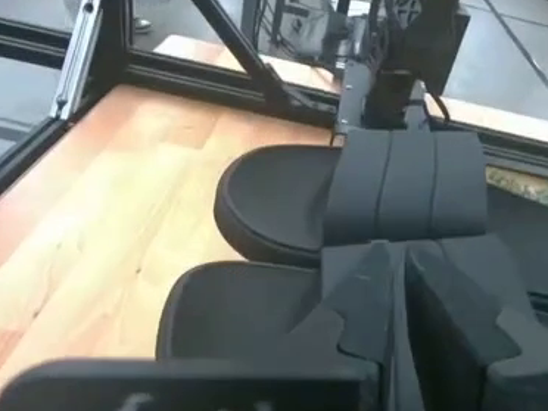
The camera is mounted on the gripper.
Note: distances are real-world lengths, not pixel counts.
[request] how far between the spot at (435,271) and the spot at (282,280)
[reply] 4.4 in
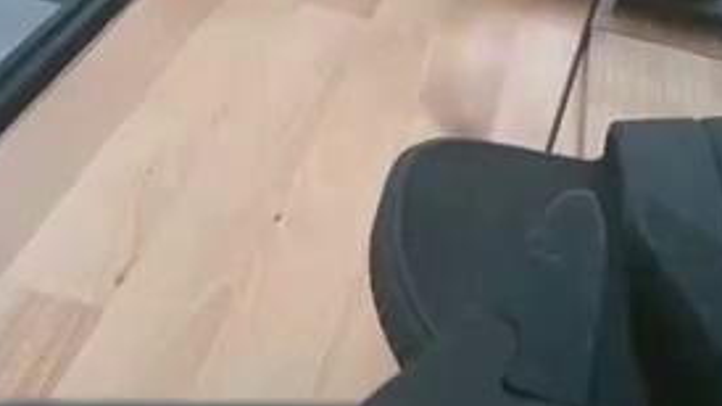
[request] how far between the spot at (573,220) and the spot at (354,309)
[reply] 12.1 in
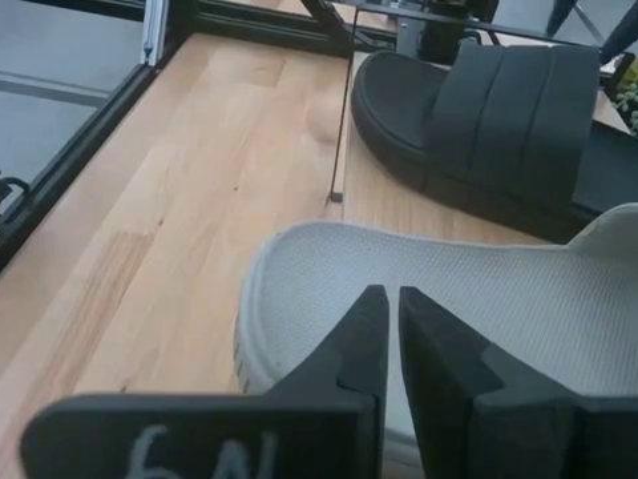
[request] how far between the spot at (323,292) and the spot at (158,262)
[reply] 10.0 in
